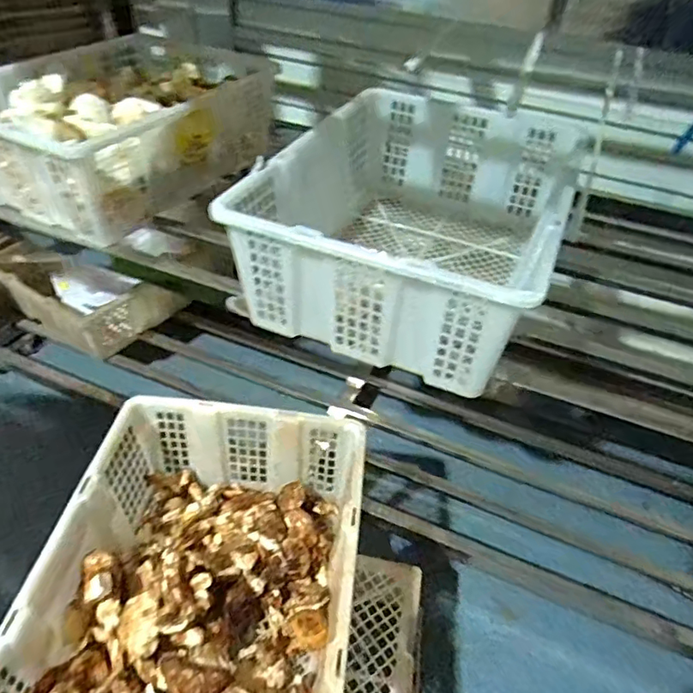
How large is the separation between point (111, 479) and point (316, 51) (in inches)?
40.40

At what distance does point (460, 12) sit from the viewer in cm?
100.7

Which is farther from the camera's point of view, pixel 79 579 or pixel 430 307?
pixel 79 579

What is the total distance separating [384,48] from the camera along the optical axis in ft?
3.81

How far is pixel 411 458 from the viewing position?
1.14 meters

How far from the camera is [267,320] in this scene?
25.93 inches

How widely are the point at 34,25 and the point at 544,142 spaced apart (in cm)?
108.9

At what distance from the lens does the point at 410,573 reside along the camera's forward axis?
782 mm

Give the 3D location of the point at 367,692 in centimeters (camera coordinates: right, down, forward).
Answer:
(2.6, 43.0, 66.9)

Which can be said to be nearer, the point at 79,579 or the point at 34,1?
the point at 79,579

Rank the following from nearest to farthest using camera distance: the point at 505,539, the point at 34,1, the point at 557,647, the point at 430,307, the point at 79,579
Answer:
the point at 430,307 → the point at 79,579 → the point at 557,647 → the point at 505,539 → the point at 34,1

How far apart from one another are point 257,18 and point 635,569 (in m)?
1.38

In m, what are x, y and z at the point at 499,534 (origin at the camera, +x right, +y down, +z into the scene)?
(0.285, 0.351, 1.002)

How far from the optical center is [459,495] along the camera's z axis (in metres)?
1.05

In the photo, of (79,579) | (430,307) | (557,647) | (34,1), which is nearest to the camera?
(430,307)

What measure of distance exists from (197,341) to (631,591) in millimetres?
1031

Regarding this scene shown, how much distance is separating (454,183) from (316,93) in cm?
55.5

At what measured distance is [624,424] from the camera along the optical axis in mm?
1093

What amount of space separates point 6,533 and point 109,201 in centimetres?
67.5

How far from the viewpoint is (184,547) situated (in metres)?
0.74

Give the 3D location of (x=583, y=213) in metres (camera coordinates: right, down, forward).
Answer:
(0.492, -0.277, 1.116)

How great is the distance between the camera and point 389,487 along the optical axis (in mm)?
1078

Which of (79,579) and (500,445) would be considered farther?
(500,445)
